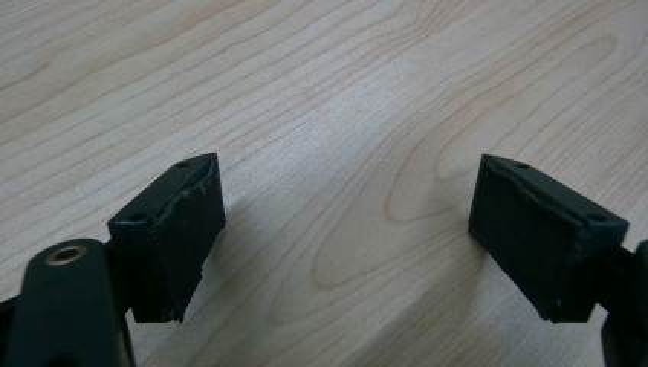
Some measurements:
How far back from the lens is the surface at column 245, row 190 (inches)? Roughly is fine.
4 inches
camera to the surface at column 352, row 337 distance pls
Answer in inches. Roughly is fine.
3 inches
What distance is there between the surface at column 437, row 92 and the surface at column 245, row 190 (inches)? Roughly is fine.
3 inches
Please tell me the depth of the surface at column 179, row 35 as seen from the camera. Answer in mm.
134 millimeters
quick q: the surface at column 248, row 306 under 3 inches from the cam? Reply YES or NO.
NO
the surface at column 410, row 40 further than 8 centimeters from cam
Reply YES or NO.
YES
